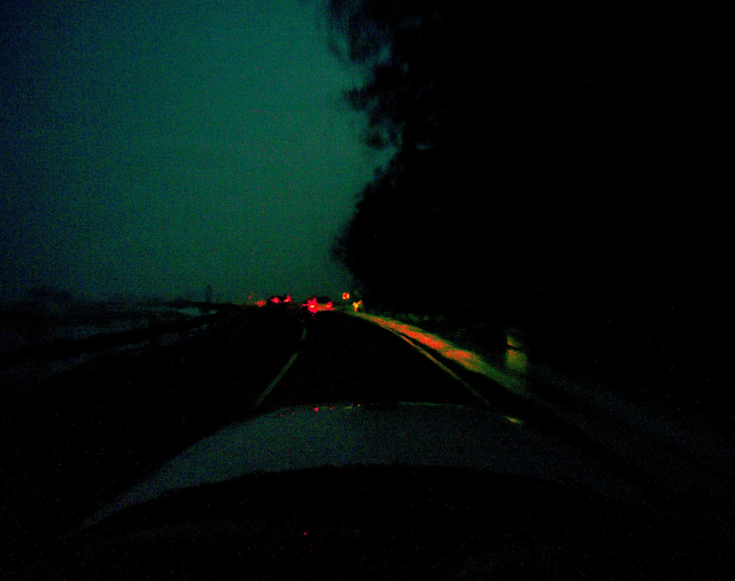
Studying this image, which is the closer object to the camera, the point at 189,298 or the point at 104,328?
the point at 104,328

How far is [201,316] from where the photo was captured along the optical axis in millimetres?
13088

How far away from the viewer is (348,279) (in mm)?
25328

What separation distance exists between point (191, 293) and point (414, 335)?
58166 mm

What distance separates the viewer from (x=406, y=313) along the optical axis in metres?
19.6

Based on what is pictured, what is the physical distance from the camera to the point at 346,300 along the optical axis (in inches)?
1000

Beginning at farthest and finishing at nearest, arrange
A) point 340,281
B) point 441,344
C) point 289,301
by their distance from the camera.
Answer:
point 289,301 > point 340,281 > point 441,344

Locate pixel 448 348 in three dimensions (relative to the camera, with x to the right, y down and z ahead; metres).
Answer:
(2.00, 1.40, 6.94)

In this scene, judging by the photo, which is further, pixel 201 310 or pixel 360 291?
pixel 360 291

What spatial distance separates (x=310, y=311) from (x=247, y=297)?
101 feet

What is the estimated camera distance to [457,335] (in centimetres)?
1148

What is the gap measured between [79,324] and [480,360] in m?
21.7

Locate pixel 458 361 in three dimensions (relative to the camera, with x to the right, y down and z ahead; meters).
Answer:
(1.91, 1.48, 5.95)

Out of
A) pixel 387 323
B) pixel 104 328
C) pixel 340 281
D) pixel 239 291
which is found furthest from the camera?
pixel 239 291

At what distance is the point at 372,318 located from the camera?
15963 millimetres

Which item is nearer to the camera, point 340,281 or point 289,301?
point 340,281

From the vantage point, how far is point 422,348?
7.48 m

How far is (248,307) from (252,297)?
173 cm

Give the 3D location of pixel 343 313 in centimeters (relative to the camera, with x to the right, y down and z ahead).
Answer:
(-181, 170, 2195)

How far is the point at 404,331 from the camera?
10.5m

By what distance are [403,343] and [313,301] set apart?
13.3 m

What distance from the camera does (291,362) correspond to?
6.62m

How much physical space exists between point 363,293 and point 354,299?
3.74 metres
